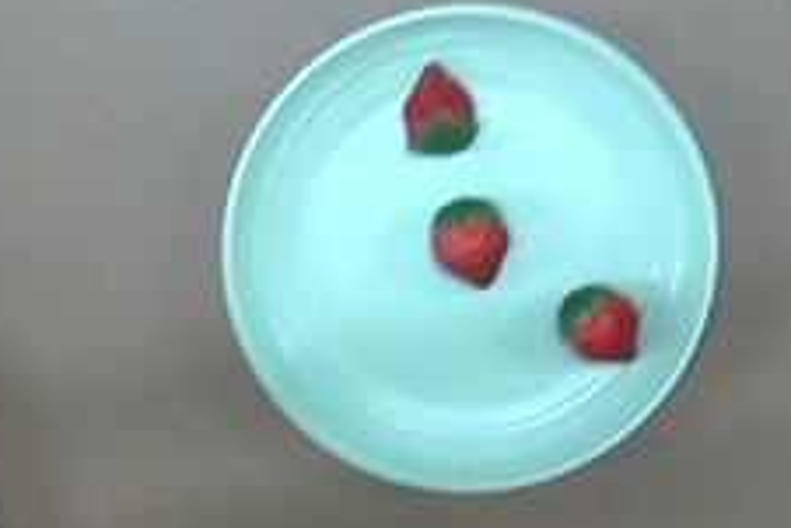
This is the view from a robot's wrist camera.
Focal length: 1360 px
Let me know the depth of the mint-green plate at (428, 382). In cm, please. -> ~57.6 cm.
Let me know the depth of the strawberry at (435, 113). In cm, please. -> ~54.1 cm.
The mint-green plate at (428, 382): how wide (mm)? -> ~198 mm.
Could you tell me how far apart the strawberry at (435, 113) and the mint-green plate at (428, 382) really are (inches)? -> ~4.5 in.
